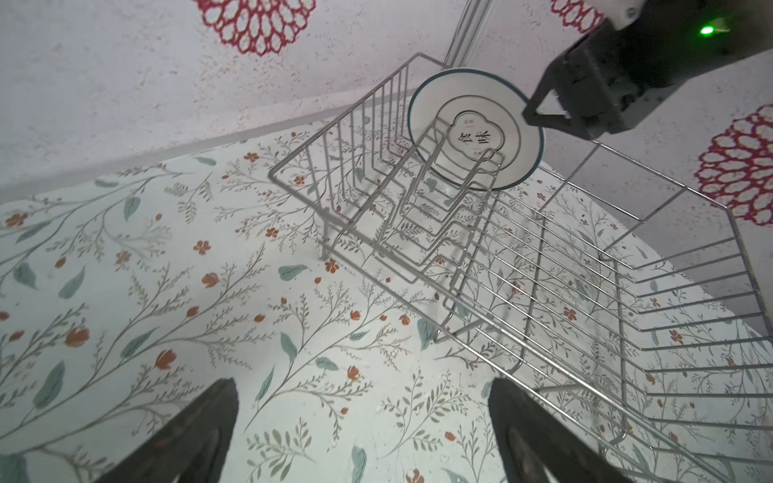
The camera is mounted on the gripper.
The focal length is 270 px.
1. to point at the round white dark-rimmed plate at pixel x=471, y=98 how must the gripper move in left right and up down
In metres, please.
Right 0.134 m; up 0.085 m.
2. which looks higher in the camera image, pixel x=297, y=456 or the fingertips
The fingertips.
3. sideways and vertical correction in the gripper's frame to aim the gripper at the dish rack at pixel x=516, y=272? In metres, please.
Right 0.215 m; down 0.118 m.
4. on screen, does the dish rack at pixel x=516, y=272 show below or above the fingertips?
Above.
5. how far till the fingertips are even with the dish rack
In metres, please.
About 0.250 m.
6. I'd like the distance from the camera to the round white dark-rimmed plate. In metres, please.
About 0.324 m.
